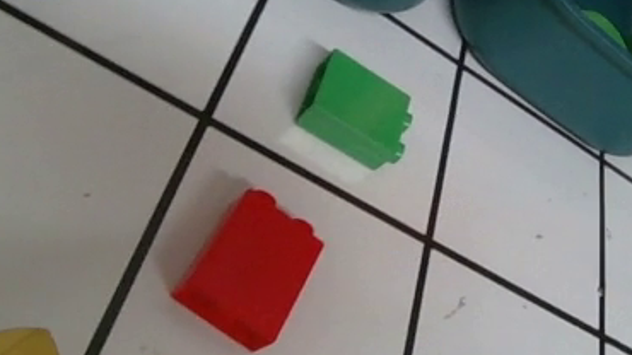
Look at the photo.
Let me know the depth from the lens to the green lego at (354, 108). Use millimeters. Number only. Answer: 258
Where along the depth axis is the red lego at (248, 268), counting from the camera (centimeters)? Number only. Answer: 20.3
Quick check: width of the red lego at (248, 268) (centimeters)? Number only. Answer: 3.2
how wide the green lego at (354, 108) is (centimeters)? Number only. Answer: 4.1
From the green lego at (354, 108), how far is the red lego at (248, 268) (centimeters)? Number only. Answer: 7.9
